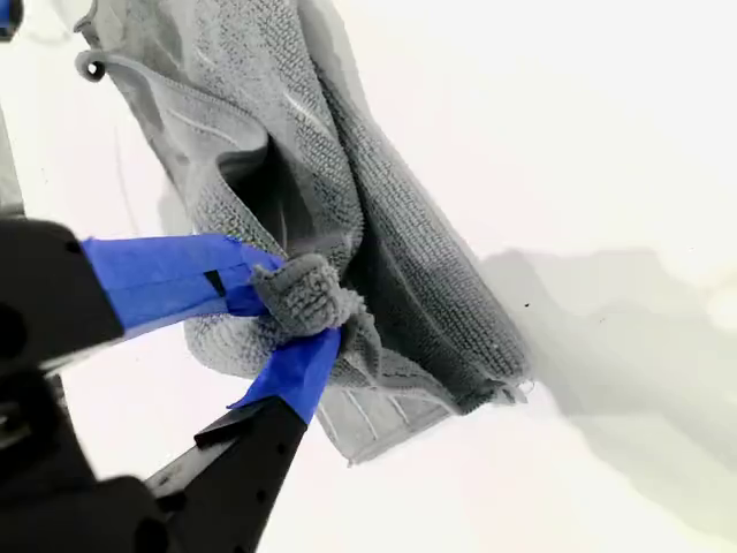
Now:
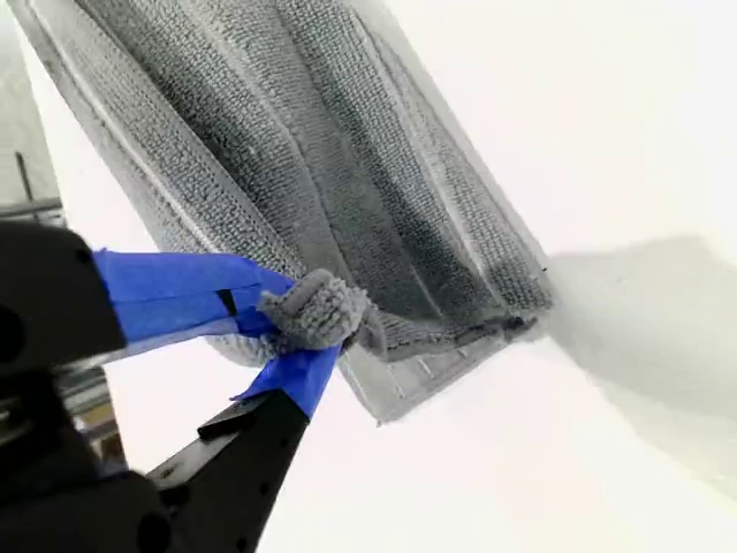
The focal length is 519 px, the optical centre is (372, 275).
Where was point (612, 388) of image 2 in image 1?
[598, 441]
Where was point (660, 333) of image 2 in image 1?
[650, 390]
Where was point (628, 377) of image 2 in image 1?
[615, 431]
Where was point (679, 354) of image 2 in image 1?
[669, 412]
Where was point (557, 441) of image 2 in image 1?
[540, 490]
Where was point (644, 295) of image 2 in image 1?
[636, 350]
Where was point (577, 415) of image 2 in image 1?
[562, 465]
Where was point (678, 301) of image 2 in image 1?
[671, 359]
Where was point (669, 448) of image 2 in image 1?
[654, 505]
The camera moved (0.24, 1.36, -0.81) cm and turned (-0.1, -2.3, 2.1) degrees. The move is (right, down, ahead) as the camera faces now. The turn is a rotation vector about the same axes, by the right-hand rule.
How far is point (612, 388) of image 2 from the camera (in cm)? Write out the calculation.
Same point in image 1: (598, 441)
Lens distortion: small
Corrected for the turn = (598, 441) rotated by (0.1, 2.3, -2.1) degrees = (629, 434)
Parallax in y = 434 - 388 = 46 px
Pixels from centre = 434 - 275 = 159 px
Depth = (focal length * move down - pixels from centre * move ahead) / parallax = (519 * 1.36 - 159 * (-0.81)) / 46 = (705.84 - (-128.79)) / 46 = 834.63 / 46 = 18.1 cm
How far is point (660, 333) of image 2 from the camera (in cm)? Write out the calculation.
Same point in image 1: (650, 390)
Lens distortion: small
Corrected for the turn = (650, 390) rotated by (0.1, 2.3, -2.1) degrees = (681, 381)
Parallax in y = 381 - 333 = 48 px
Pixels from centre = 381 - 275 = 106 px
Depth = (focal length * move down - pixels from centre * move ahead) / parallax = (519 * 1.36 - 106 * (-0.81)) / 48 = (705.84 - (-85.86)) / 48 = 791.7 / 48 = 16.5 cm
